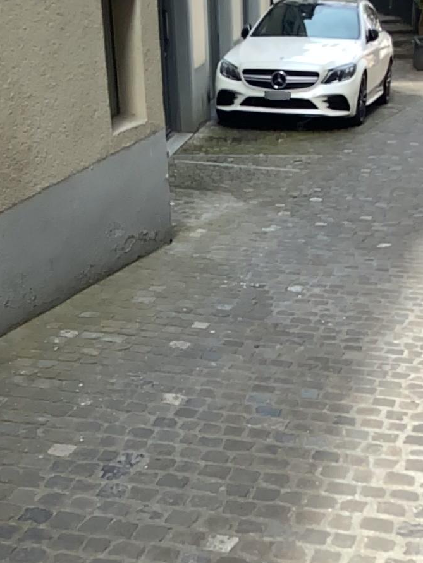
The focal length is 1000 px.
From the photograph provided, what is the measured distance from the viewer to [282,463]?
3.35 m

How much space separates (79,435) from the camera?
357cm

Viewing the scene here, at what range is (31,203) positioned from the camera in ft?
15.8

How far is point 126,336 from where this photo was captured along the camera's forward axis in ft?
14.9

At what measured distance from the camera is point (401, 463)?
3.32 metres

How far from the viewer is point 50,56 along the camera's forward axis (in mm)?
4865

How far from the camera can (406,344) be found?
4.39m

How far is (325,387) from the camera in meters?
3.96

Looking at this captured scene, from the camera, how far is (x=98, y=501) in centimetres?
311
